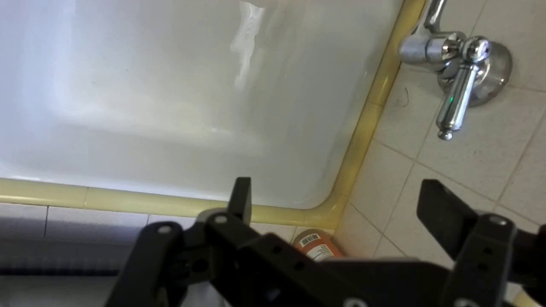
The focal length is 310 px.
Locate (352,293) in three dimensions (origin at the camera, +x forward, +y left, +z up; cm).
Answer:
(7.2, -1.8, -3.2)

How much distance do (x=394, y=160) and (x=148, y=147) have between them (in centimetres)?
37.0

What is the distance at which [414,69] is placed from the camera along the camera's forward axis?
16.89 inches

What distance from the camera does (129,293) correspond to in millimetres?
80

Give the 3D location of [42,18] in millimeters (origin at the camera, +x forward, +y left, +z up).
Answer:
(423, 315, 184)

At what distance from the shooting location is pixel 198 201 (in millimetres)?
435

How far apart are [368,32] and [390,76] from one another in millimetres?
73

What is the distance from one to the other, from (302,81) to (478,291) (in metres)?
0.536

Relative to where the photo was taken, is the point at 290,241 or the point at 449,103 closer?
the point at 449,103

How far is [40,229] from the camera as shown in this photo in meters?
0.369

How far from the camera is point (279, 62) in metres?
0.566

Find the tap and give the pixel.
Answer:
(458, 94)

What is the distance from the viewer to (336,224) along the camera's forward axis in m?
0.511

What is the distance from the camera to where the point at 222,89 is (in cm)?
55.1

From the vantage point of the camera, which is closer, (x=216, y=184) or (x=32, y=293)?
(x=32, y=293)

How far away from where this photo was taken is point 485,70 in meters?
0.317

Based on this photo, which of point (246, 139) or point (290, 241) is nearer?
point (290, 241)

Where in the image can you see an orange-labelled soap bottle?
(318,247)

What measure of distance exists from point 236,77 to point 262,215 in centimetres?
24.9
